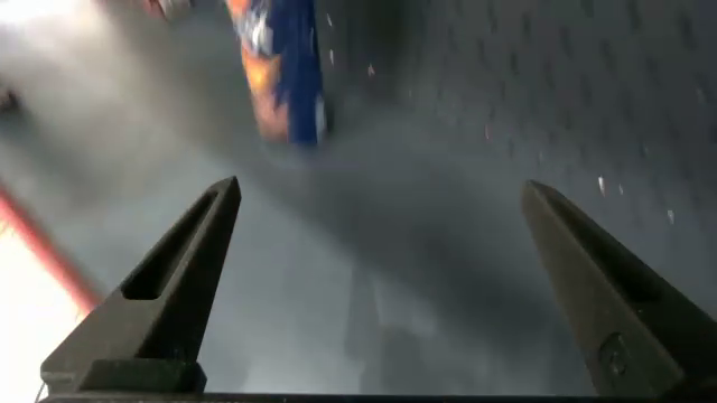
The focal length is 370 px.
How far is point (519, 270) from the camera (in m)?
0.276
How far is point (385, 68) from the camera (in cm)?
35.7
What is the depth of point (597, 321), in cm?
8.4
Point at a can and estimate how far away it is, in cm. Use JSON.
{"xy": [275, 22], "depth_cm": 24.2}
